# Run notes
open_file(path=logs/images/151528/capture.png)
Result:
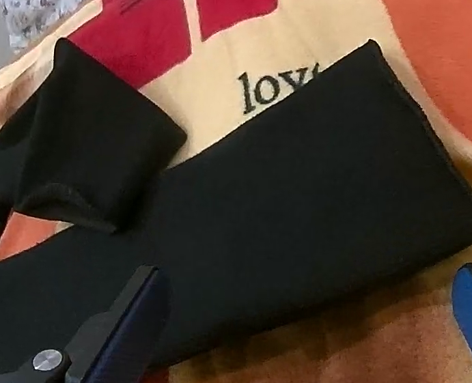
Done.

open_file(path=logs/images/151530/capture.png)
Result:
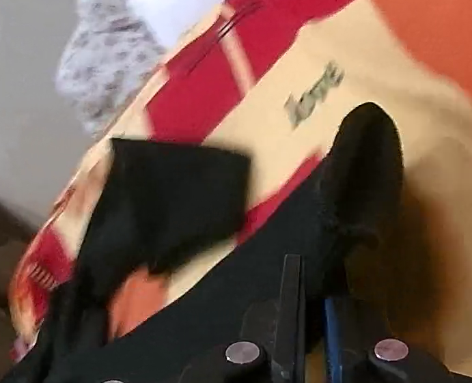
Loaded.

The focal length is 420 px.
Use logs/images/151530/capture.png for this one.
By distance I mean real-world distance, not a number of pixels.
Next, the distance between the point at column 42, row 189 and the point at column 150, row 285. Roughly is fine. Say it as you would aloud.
One thousand seven hundred twelve millimetres.

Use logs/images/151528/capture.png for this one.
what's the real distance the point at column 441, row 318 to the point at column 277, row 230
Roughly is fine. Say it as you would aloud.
Sixty-seven millimetres.

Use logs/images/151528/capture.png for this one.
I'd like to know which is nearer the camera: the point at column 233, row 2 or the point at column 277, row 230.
The point at column 277, row 230.

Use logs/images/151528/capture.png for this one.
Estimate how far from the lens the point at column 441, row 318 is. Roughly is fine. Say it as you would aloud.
One hundred ten millimetres.

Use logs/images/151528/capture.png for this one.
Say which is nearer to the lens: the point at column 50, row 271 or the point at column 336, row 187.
The point at column 336, row 187.

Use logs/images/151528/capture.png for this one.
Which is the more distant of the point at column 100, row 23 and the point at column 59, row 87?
The point at column 100, row 23.

